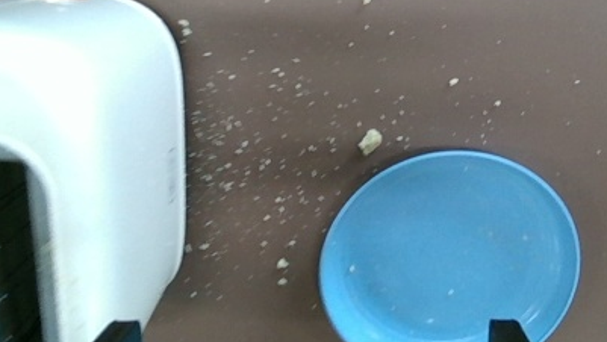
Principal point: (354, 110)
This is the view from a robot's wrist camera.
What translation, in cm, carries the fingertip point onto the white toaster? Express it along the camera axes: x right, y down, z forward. (-13.8, -3.0, 10.5)
